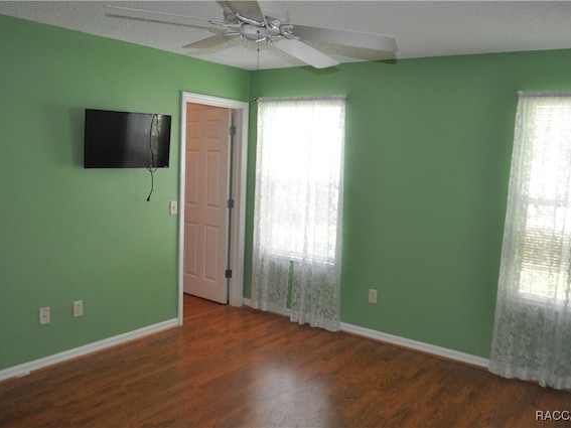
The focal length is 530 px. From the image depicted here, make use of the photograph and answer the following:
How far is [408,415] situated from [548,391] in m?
1.15

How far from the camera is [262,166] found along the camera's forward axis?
508 cm

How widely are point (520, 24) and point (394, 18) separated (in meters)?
0.74

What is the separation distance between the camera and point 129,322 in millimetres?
4366

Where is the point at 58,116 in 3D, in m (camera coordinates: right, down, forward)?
(-1.58, -0.68, 3.69)

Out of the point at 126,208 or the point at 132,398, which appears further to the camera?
the point at 126,208

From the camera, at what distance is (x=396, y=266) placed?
175 inches

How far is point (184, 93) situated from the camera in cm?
456

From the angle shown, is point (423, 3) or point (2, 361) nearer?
point (423, 3)

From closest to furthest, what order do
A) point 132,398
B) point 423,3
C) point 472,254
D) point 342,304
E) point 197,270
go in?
point 423,3
point 132,398
point 472,254
point 342,304
point 197,270

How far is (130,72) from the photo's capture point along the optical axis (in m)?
4.13

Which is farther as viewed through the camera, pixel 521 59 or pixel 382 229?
pixel 382 229

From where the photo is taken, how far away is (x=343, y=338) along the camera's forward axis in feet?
15.1

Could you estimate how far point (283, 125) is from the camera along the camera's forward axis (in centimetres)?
492

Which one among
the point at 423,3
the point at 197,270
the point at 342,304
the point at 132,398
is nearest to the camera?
the point at 423,3

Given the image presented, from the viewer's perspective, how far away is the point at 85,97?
3.84 meters

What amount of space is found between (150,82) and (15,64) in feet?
3.57

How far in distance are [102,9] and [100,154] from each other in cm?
110

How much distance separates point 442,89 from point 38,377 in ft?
11.9

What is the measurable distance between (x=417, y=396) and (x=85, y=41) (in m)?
3.41

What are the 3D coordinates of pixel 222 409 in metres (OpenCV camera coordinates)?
(-0.39, 1.22, 3.28)

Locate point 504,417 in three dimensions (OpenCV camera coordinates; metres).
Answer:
(1.37, 1.28, 3.30)

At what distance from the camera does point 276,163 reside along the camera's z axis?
4.98 meters
